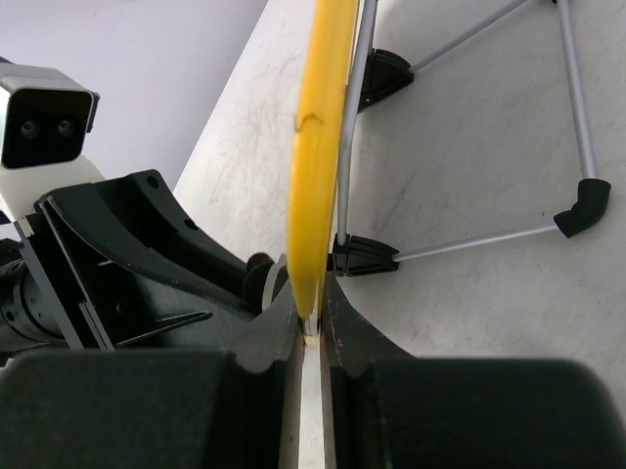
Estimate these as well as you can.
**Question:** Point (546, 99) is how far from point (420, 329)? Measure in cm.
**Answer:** I get 13.4 centimeters.

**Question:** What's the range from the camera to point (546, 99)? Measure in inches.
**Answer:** It's 7.5 inches away.

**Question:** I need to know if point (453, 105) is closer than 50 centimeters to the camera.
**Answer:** yes

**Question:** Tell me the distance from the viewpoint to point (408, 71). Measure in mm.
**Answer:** Maybe 277 millimeters.

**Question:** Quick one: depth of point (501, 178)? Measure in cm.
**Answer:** Around 19.6 centimeters.

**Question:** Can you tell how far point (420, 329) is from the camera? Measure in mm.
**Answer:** Roughly 204 millimeters from the viewpoint.

